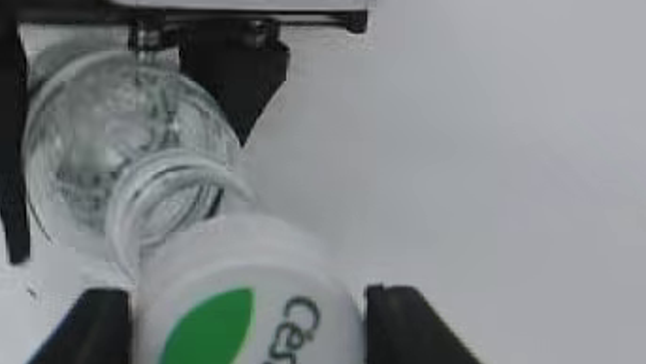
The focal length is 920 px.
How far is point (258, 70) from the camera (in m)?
0.270
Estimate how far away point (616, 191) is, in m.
0.419
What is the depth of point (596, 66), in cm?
40.6
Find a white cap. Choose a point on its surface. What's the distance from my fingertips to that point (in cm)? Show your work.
Where the fingertips would meet: at (251, 361), depth ≈ 12.1 cm
White cap: at (249, 332), depth ≈ 10.9 cm
Forward = object depth − fingertip depth = 10.9 − 12.1 = -1.2 cm
Right of the fingertips ≈ 0.0 cm
Down from the fingertips ≈ -0.6 cm
Distance = √(forward² + right² + down²) = √((-1.2)² + 0.0² + (-0.6)²) = 1.3 cm
